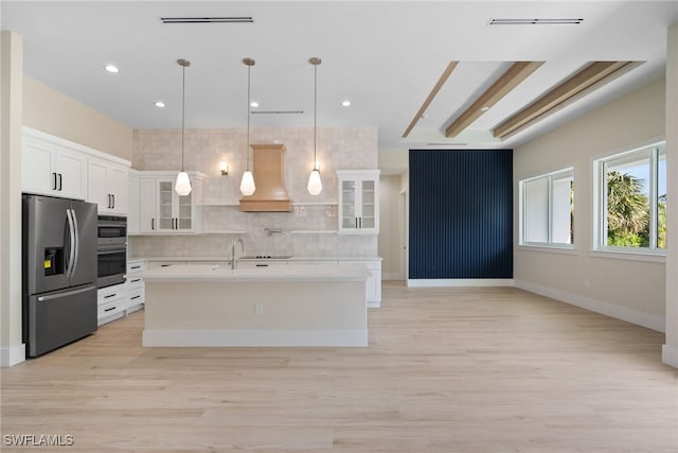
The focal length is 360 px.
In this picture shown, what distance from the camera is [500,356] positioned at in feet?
11.3

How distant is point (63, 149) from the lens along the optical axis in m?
3.91

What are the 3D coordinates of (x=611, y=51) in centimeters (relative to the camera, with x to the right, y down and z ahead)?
(265, -170, 354)

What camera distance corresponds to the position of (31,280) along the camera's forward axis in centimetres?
334

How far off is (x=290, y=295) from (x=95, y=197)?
9.08 ft

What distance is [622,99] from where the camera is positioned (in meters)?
4.78

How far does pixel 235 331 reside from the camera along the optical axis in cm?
377

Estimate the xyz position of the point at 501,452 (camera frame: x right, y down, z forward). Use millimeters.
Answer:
(883, 1226, 1980)

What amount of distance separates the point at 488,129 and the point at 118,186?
6490mm

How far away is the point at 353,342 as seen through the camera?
3.75m

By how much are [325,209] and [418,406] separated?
13.4 feet

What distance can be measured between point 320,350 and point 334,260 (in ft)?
7.37

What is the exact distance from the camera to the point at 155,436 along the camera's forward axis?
214 centimetres

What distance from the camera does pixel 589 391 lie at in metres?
2.70

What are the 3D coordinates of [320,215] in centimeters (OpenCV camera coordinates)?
(-32, -18, 620)

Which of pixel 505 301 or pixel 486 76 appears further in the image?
pixel 505 301

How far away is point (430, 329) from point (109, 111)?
17.5ft

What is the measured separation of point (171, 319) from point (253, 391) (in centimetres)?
157

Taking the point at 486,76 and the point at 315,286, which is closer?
the point at 315,286

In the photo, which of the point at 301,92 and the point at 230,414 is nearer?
the point at 230,414

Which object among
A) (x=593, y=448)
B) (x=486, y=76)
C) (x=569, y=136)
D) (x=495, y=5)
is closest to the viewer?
(x=593, y=448)

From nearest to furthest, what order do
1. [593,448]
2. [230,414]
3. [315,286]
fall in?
1. [593,448]
2. [230,414]
3. [315,286]

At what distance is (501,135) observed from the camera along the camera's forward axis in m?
6.91
